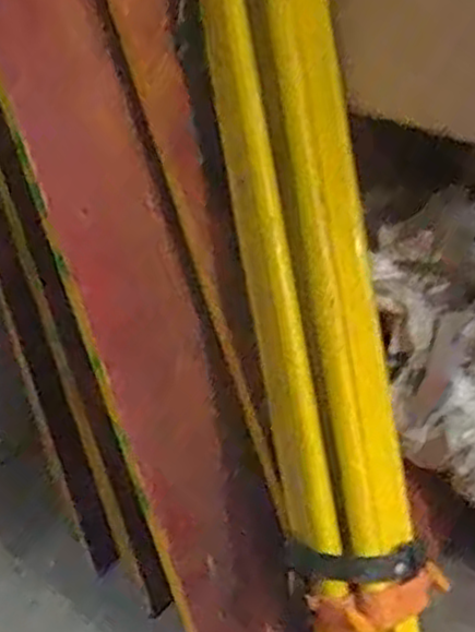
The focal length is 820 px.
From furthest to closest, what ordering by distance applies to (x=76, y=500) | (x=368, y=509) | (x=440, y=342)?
(x=76, y=500), (x=440, y=342), (x=368, y=509)

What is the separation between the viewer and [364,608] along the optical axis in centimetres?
69.7

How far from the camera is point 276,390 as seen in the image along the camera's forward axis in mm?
754

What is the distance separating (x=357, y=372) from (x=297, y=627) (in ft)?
0.900

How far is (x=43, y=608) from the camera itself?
106.8 centimetres

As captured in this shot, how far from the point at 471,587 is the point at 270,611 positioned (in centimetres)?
29.4

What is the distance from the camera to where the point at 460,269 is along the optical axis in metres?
0.999

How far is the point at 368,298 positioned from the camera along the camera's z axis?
0.733 metres

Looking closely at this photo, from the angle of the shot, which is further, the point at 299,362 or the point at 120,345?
the point at 120,345

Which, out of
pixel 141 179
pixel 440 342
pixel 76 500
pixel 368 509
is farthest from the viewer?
pixel 76 500

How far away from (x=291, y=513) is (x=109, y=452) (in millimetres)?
255

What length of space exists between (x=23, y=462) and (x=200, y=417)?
1.201ft

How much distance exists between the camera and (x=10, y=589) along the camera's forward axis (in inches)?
42.94

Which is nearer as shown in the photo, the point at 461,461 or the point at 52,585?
the point at 461,461

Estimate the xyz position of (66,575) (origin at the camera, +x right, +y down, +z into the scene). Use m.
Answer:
(-0.223, 0.339, 1.079)

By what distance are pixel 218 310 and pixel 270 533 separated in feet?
0.748

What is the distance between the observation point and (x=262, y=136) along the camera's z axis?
2.416 feet

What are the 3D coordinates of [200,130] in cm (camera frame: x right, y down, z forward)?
(-3.5, -17.7, 78.5)

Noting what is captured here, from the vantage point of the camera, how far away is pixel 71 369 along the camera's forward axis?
938 mm

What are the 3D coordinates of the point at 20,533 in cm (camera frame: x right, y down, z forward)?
(-29.1, 29.1, 111.0)

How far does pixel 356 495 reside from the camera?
712 mm

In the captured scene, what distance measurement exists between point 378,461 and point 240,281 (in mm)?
210

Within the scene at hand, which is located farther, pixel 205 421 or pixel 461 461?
pixel 461 461
